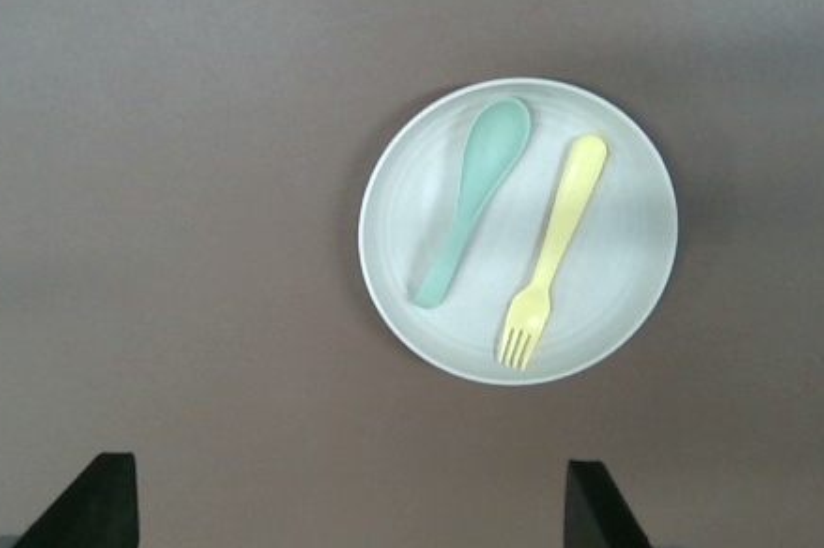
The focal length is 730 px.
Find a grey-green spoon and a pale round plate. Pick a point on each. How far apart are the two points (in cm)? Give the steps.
Grey-green spoon: at (498, 134), depth ~ 44.8 cm
Pale round plate: at (610, 282), depth ~ 48.1 cm
Difference in the image plane ~ 12.3 cm
Depth difference = 48.1 - 44.8 = 3.3 cm
Distance = sqrt(difference in the image plane**2 + depth difference**2) = sqrt(12.3**2 + 3.3**2) = 12.7 cm
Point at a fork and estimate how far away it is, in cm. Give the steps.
Location: (528, 316)
Opposite edges: (509, 366), (593, 135)
Apparent size = sqrt((593 - 509)**2 + (366 - 135)**2) = 246 px
Actual size ~ 16.1 cm
Depth = focal length * actual size / apparent size = 730 * 16.1 / 246 = 47.8 cm
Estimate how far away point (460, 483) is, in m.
0.525
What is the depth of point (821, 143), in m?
0.463
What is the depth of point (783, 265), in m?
0.483
